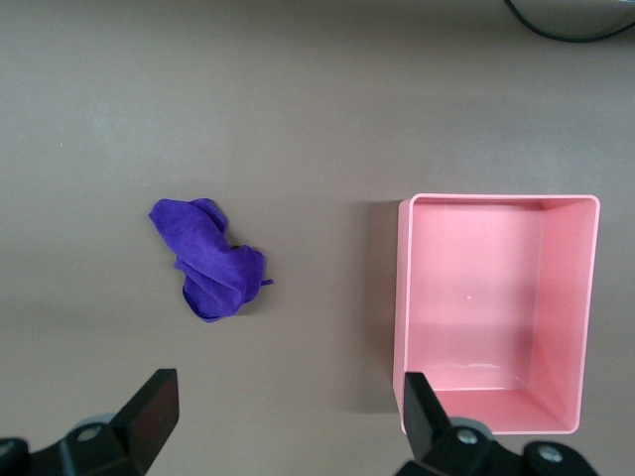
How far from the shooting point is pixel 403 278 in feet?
1.679

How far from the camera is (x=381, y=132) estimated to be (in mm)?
556

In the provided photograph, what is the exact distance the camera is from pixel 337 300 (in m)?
0.586

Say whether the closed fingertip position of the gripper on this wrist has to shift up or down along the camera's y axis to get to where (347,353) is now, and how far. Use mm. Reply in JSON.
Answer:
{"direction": "down", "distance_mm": 117}

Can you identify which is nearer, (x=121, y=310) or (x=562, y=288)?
(x=562, y=288)

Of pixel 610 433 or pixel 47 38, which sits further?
pixel 610 433

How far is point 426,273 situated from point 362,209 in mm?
136

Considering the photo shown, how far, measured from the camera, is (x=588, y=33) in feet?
1.791

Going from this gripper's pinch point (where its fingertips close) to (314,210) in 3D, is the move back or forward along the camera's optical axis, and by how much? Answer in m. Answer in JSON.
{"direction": "forward", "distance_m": 0.404}

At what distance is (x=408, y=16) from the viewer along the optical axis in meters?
0.537

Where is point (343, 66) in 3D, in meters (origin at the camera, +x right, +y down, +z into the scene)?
(0.034, -0.246, 0.544)

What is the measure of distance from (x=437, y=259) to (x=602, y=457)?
17.28 inches

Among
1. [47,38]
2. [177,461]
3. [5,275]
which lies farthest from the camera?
[177,461]

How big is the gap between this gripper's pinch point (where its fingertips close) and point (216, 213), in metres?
0.425

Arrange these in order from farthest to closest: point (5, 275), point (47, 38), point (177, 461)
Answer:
point (177, 461) → point (5, 275) → point (47, 38)

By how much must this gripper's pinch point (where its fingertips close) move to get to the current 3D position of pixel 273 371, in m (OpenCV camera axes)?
(-0.062, 0.146, 0.433)

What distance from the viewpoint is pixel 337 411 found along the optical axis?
1.993 feet

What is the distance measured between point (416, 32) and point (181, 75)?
339 mm

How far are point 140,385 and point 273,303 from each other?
0.810 ft

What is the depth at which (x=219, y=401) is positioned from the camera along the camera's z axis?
1.973 ft

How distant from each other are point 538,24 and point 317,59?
32.0 centimetres

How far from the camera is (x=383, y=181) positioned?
0.565 m

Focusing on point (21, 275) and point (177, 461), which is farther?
point (177, 461)

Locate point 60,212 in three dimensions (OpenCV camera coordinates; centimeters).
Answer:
(-38.2, -3.9, 55.9)

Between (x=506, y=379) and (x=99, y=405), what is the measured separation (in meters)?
0.643

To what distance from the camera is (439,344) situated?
1.950 feet

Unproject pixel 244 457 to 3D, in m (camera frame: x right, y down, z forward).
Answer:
(-0.121, 0.352, 0.614)
